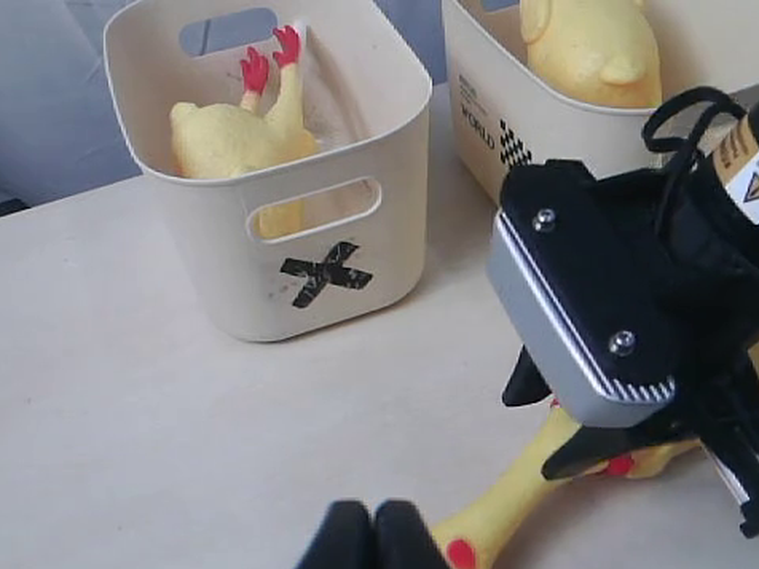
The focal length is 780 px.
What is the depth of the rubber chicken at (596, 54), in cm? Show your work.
Real size ≈ 8.3 cm
Opposite edges: (528, 54), (657, 54)
Size in the image = 657 - 528 = 129 px
Depth = focal length × real size / size in the image = 780 × 8.3 / 129 = 50.2 cm
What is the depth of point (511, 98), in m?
0.502
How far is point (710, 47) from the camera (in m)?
0.562
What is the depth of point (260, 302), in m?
0.489
